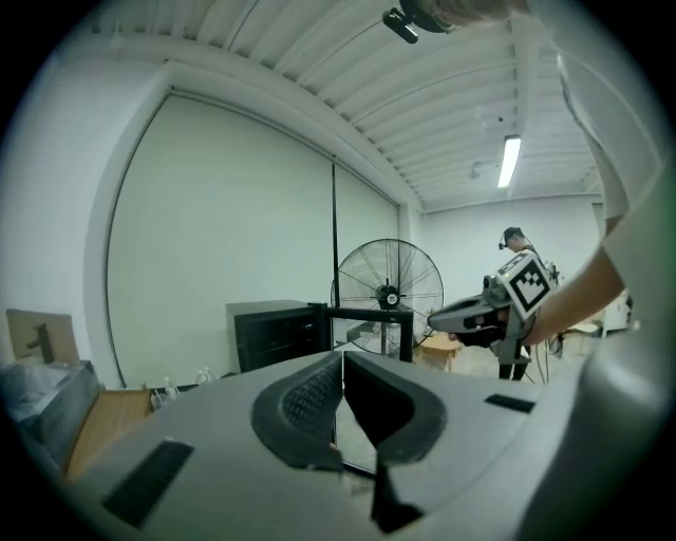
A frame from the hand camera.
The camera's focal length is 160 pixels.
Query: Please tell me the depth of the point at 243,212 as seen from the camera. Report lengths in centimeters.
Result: From the viewpoint of this photo, the point at 243,212 is 104.1 cm away.
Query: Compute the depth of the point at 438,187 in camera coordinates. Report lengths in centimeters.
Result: Along the camera's viewing axis, the point at 438,187 is 280.7 cm out.
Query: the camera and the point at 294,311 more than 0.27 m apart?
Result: yes
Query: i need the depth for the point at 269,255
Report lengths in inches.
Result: The camera sees the point at 269,255 at a depth of 46.8 in.
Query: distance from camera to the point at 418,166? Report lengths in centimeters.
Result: Seen from the camera, the point at 418,166 lies at a depth of 226.9 cm.
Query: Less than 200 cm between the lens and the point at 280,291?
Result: yes
